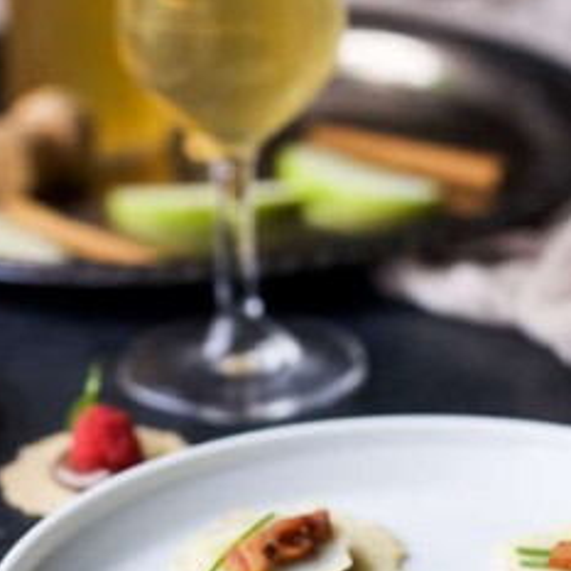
the green apple wedge located at (189, 214) rearward offset from the surface at (170, 412) = 14.8 centimeters.
the surface at (398, 268) camera distance = 106.9 centimeters.
the surface at (547, 131) depth (from camera) = 120.5 centimeters.
est. distance the green apple wedge located at (189, 214) to the surface at (170, 412) = 16.2 centimeters.
the surface at (160, 437) z-depth = 94.2 centimeters.
